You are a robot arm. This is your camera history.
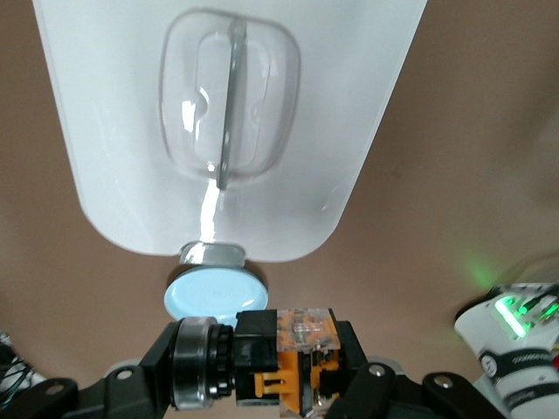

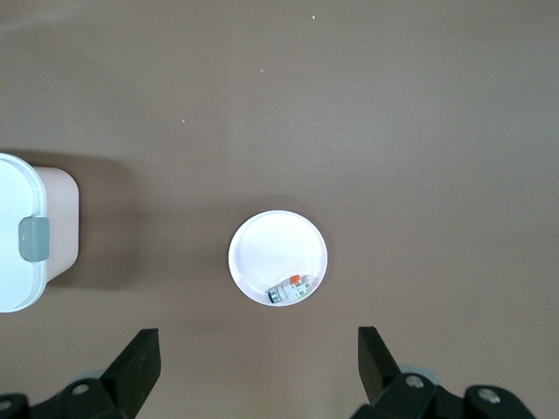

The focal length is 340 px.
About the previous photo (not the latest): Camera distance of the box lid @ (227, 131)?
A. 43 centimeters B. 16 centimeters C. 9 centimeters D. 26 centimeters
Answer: D. 26 centimeters
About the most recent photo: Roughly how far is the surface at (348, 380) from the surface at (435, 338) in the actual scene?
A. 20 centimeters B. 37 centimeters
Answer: A. 20 centimeters
